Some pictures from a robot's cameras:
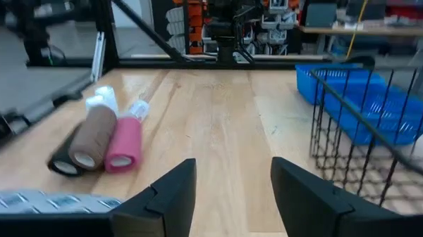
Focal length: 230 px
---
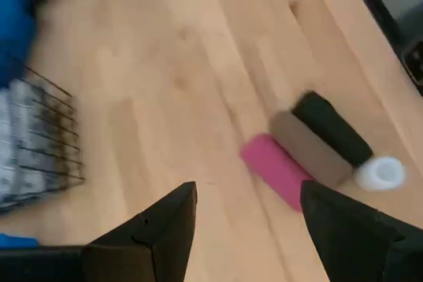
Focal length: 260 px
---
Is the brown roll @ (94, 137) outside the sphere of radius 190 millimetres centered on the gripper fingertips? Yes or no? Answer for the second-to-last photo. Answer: yes
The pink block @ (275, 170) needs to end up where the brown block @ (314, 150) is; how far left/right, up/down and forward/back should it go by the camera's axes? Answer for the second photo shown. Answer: 41 millimetres right / 25 millimetres up / 18 millimetres back
